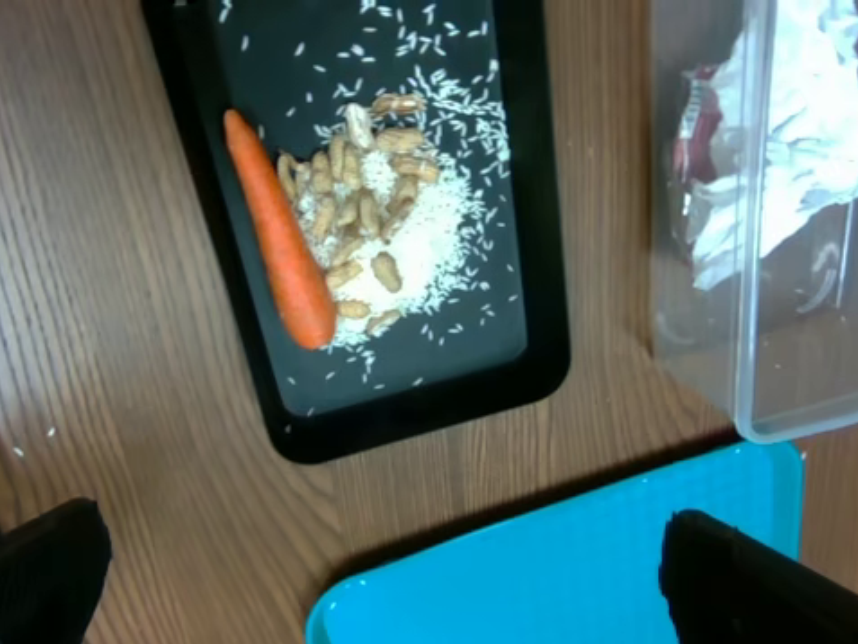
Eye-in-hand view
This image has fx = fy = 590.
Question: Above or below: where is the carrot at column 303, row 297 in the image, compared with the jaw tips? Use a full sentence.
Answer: In the image, the carrot at column 303, row 297 is above the jaw tips.

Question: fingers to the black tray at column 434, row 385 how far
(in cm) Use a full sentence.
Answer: The separation between the fingertips and the black tray at column 434, row 385 measures 29.4 cm.

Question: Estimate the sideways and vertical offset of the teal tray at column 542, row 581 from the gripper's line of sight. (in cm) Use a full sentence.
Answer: Centering the claw on the teal tray at column 542, row 581 means moving it 12.4 cm right and 31.7 cm down.

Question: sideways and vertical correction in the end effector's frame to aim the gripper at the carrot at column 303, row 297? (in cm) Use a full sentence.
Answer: The sideways and vertical offset from the gripper's axis to the carrot at column 303, row 297 is 4.7 cm left and 5.6 cm down.

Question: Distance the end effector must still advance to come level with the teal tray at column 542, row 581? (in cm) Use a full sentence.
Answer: In the gripper's forward direction, the gap from the tips to the teal tray at column 542, row 581 measures 25.8 cm.

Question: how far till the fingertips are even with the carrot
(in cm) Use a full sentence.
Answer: In the pointing direction, the distance still to close between the jaws and the carrot is 22.7 cm.

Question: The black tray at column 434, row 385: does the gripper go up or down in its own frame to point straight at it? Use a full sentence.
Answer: To aim directly at the black tray at column 434, row 385, the end effector must shift, in its own frame, down.

